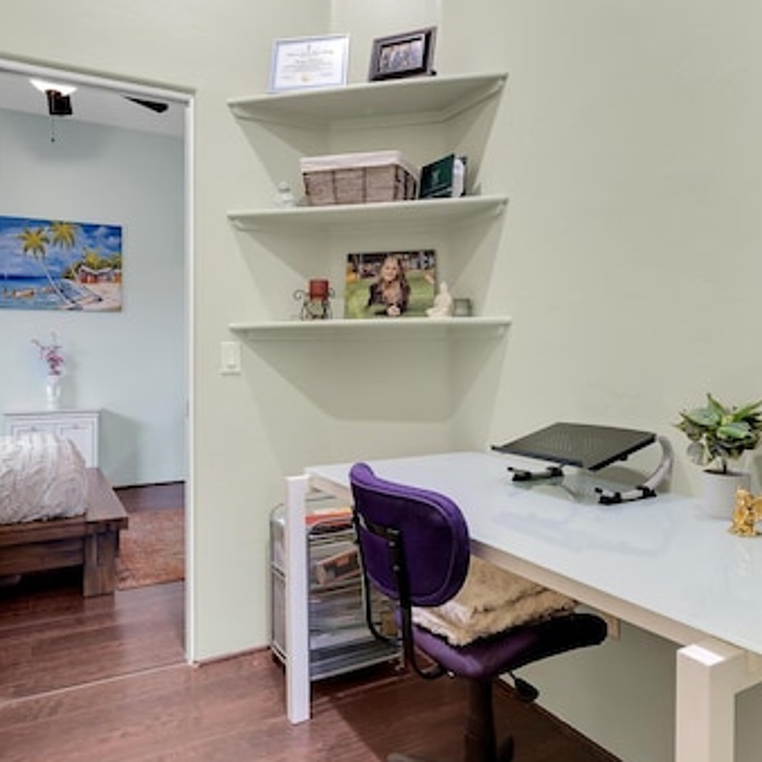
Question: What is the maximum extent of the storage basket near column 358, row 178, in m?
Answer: About 0.35m.

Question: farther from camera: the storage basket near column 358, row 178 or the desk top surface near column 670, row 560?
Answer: The storage basket.

